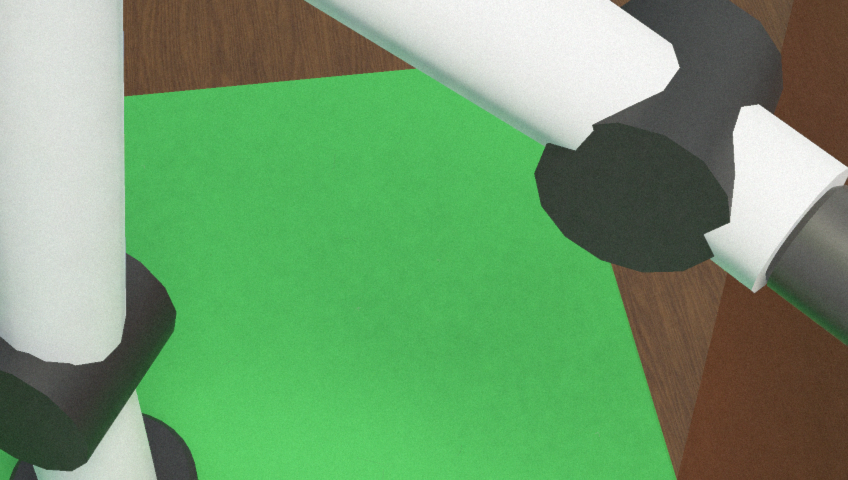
Q: Find the distance between the spot at pixel <261, 111> and the camera.
a. 17.1 inches b. 66.8 inches c. 42.5 inches d. 27.0 inches
A: c.
Q: Compute the depth of the spot at pixel <492, 130> in camera coordinates.
a. 20.7 inches b. 42.0 inches
A: b.
Q: I'm wondering how far the spot at pixel <516, 14> is from the spot at pixel <261, 111>.
a. 22.3 inches b. 43.0 inches
A: a.
Q: Q: distance between the spot at pixel <492, 130> and the spot at pixel <576, 15>?
a. 20.4 inches b. 32.2 inches
A: a.
Q: From where this photo was taken, how far away is the spot at pixel <516, 14>?
a. 21.0 inches b. 10.0 inches c. 43.9 inches d. 91.8 inches
A: a.
Q: Estimate the distance that separates the spot at pixel <83, 161> and the spot at pixel <559, 227>.
a. 7.6 inches b. 4.4 inches
A: a.
Q: Nearer to camera: the spot at pixel <576, 15>, or the spot at pixel <138, 424>?
a. the spot at pixel <576, 15> b. the spot at pixel <138, 424>
A: a.
Q: How far off is the spot at pixel <83, 161> from whoever took this picture?
a. 15.4 inches b. 23.2 inches c. 10.2 inches
A: b.
